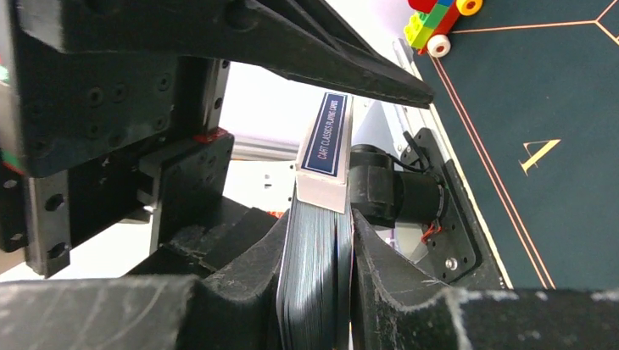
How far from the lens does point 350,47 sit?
13.3 centimetres

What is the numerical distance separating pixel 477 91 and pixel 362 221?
35.4 centimetres

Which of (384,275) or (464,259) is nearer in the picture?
(384,275)

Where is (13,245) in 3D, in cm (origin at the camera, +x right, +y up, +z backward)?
(-9.2, -2.2, -11.8)

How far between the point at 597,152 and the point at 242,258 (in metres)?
0.303

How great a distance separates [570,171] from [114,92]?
330 millimetres

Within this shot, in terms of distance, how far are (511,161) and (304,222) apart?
1.047 feet

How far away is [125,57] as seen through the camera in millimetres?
106

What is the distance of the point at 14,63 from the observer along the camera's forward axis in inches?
3.19

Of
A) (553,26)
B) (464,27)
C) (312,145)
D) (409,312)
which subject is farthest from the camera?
(464,27)

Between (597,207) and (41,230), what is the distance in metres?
0.339

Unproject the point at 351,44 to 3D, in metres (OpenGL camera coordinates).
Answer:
(0.016, 0.050, -0.139)

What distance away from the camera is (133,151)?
14.5 cm

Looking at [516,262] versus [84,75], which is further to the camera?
[516,262]

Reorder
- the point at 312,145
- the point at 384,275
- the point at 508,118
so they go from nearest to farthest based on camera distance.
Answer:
the point at 384,275 < the point at 312,145 < the point at 508,118

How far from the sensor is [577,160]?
0.288 metres

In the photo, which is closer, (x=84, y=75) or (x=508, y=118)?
(x=84, y=75)

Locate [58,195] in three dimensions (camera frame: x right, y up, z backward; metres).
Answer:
(-0.079, -0.006, -0.120)

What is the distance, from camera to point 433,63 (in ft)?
1.638

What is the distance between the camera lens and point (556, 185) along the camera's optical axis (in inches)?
11.92

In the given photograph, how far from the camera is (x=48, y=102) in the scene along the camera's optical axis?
0.301 feet

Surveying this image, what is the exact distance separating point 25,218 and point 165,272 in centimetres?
5.3

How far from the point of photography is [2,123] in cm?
9.2
